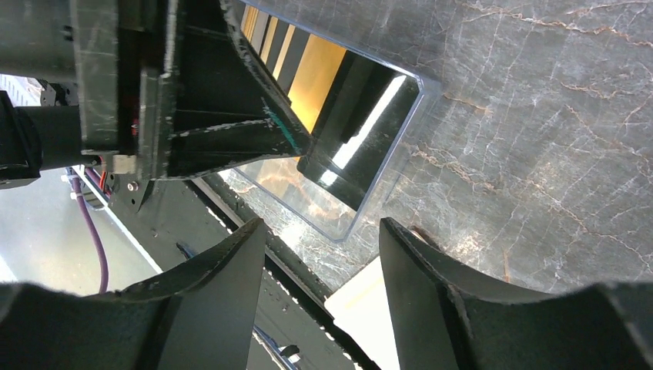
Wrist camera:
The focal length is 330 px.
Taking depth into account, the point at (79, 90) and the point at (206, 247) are 24.4 centimeters apart.
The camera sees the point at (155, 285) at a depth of 7.5 centimeters.
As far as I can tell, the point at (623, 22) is 15.3 centimeters from the camera.
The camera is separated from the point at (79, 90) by 10.4 centimeters.
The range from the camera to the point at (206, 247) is 32.7 centimeters.
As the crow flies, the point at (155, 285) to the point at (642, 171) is 21.4 centimeters.
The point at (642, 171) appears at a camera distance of 16.1 centimeters.
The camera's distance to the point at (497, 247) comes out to 20.1 centimeters.
